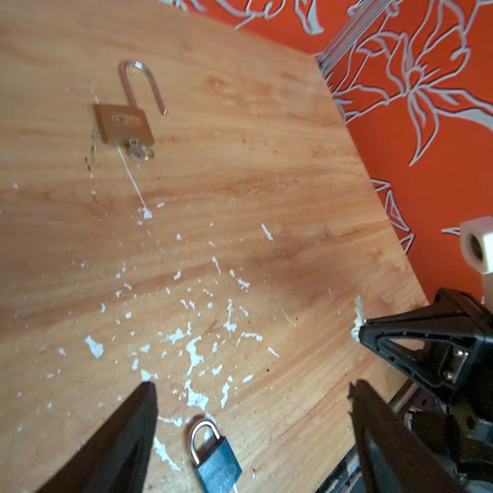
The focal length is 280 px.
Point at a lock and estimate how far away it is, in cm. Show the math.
Location: (219, 471)
Edge pixels: (194, 465), (231, 449)
Apparent size = √((231 - 194)² + (465 - 449)²) = 40 px
Actual size ≈ 3.6 cm
Depth = focal length · actual size / apparent size = 280 · 3.6 / 40 = 25.2 cm
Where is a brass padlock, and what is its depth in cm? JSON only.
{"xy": [123, 124], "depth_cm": 33.1}
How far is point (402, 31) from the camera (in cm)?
64.1
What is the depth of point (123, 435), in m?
0.07
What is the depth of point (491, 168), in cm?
55.9
